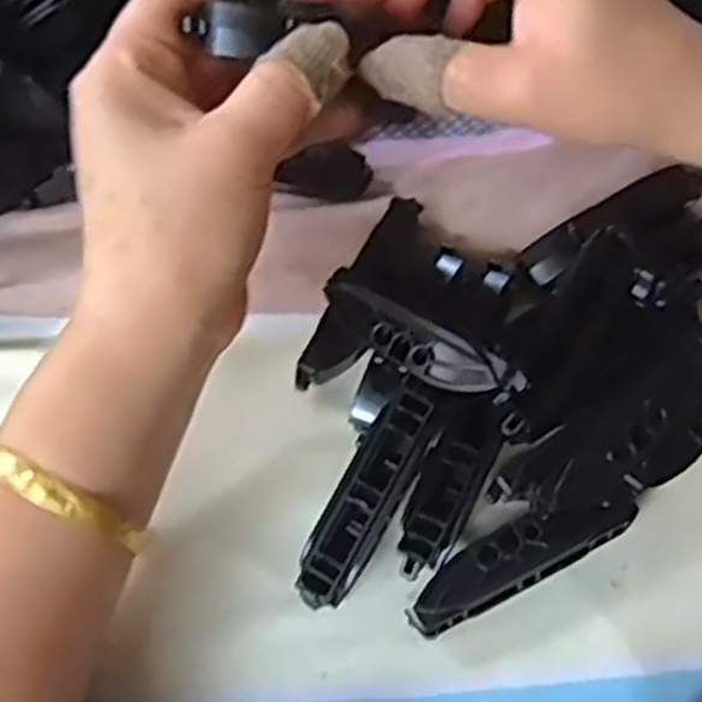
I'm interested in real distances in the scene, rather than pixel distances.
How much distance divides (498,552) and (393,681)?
5.4 centimetres

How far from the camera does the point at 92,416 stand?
25.3 centimetres

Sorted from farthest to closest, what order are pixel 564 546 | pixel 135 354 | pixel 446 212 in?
pixel 446 212
pixel 564 546
pixel 135 354

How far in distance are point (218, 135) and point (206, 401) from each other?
0.343 ft

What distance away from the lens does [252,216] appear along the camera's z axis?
0.853ft

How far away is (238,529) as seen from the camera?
310 millimetres

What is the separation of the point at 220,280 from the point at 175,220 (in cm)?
2.0

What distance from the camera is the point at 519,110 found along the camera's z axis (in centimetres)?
27.4

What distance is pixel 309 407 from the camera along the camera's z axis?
324mm

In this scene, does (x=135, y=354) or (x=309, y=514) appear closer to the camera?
(x=135, y=354)

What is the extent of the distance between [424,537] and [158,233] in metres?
0.123

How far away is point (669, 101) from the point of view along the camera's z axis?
0.892 ft

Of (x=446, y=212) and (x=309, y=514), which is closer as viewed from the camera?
(x=309, y=514)

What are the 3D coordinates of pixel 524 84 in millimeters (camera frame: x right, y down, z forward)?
(53, -80, 270)

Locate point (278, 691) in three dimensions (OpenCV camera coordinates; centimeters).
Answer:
(-2.3, 11.0, 29.0)

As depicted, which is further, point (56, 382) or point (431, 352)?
point (431, 352)

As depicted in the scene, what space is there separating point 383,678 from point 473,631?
0.033m

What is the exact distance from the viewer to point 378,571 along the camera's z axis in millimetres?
300

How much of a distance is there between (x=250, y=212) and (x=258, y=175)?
1.1 centimetres

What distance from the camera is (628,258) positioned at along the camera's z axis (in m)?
0.298

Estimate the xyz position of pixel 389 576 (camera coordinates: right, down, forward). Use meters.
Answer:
(0.014, 0.076, 0.299)

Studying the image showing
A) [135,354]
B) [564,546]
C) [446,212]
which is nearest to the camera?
[135,354]

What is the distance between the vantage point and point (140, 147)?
258 mm
